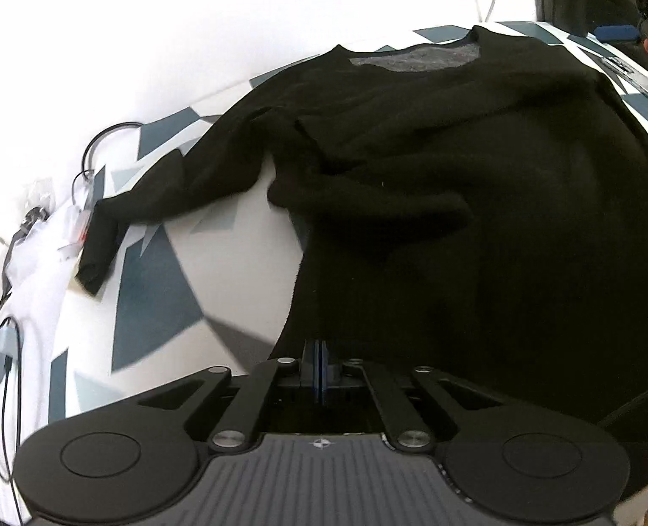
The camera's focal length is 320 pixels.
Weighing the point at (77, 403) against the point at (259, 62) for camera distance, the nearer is the point at (77, 403).
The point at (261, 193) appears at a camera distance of 0.257 m.
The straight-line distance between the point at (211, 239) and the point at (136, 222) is 0.127 m.
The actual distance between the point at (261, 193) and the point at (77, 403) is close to 0.250 m.
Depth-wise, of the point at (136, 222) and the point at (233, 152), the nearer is the point at (233, 152).
